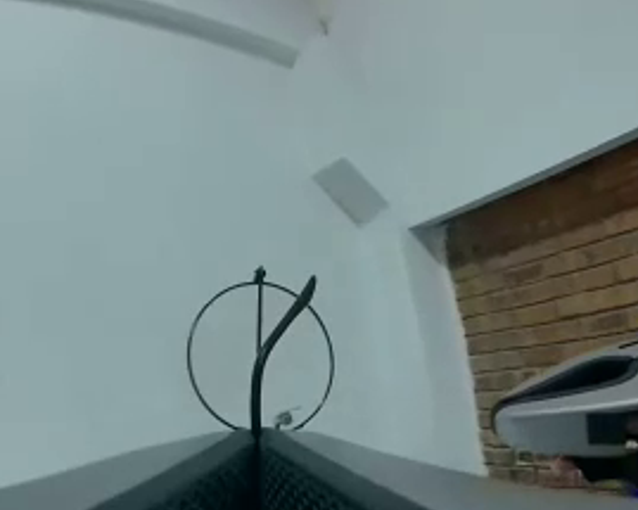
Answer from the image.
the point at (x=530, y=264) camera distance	102.4 cm.
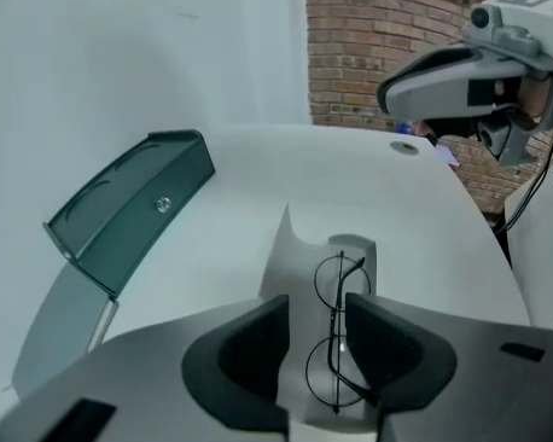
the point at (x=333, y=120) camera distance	91.0 cm.
